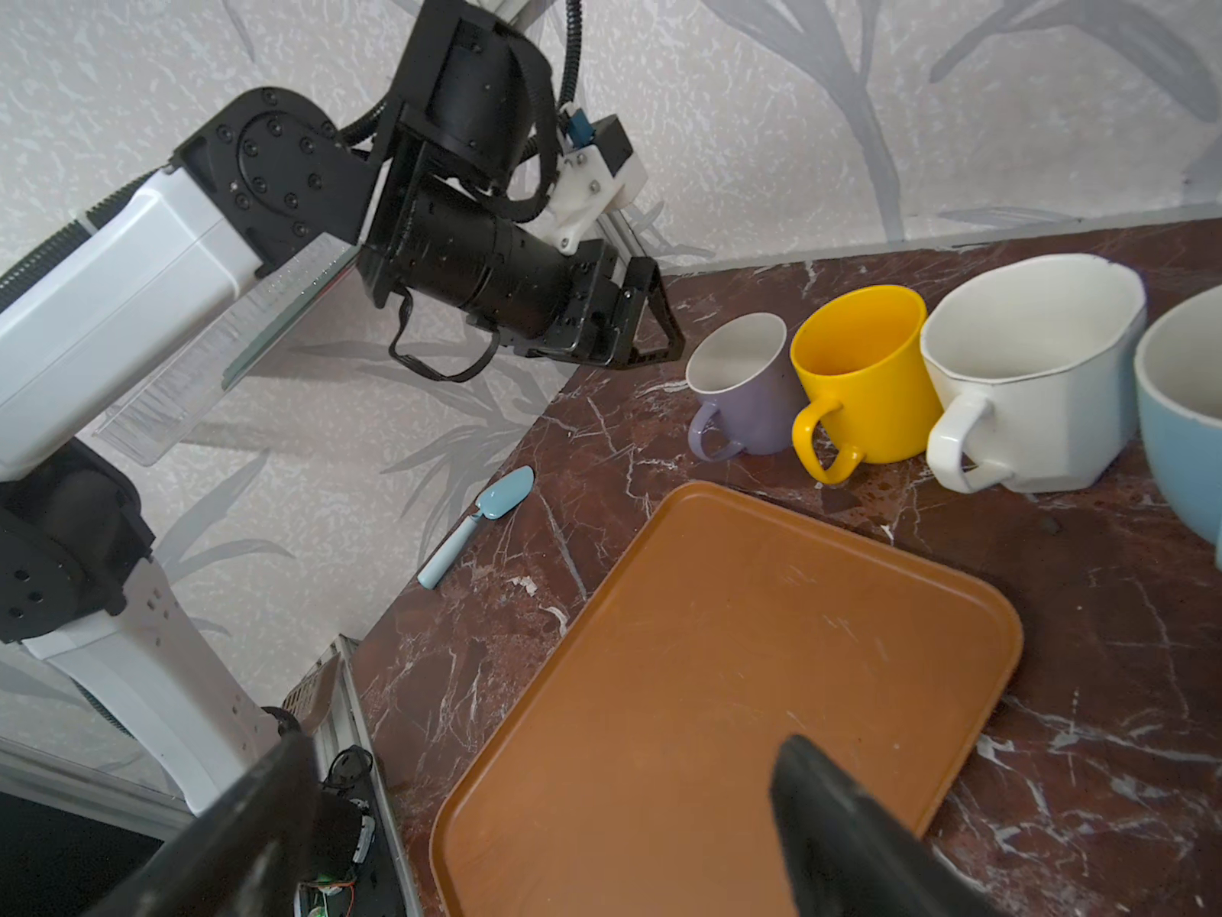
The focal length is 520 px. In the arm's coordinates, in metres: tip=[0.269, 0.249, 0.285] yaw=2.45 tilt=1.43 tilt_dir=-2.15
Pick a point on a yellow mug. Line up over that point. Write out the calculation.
Yellow mug: pixel (854, 348)
Where the gripper would land: below the image
Offset right in the image ≈ 0.151 m
Offset up in the image ≈ 0.316 m
Image right, in the arm's axes = (cos(yaw), sin(yaw)) = (cos(2.45), sin(2.45)) = (-0.770, 0.638)
Image up, in the arm's axes = (-sin(yaw), cos(yaw)) = (-0.638, -0.770)
Move = offset right × image right + offset up × image up = 0.151 × (-0.770, 0.638) + 0.316 × (-0.638, -0.770) = (-0.318, -0.147) m
New position = tip + move = (0.269, 0.249) + (-0.318, -0.147) = (-0.049, 0.102) m
Length of the move = √((-0.318)² + (-0.147)²) = 0.350 m
Lined up before the move (within 0.02 m)? 0.350 ≥ 0.02, so no
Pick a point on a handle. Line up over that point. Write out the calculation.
Handle: pixel (971, 406)
Where the gripper would land: below the image
Offset right in the image ≈ 0.155 m
Offset up in the image ≈ 0.181 m
Image right, in the arm's axes = (cos(yaw), sin(yaw)) = (cos(2.45), sin(2.45)) = (-0.770, 0.638)
Image up, in the arm's axes = (-sin(yaw), cos(yaw)) = (-0.638, -0.770)
Move = offset right × image right + offset up × image up = 0.155 × (-0.770, 0.638) + 0.181 × (-0.638, -0.770) = (-0.235, -0.040) m
New position = tip + move = (0.269, 0.249) + (-0.235, -0.040) = (0.034, 0.209) m
Length of the move = √((-0.235)² + (-0.040)²) = 0.238 m
Lined up before the move (within 0.02 m)? 0.238 ≥ 0.02, so no
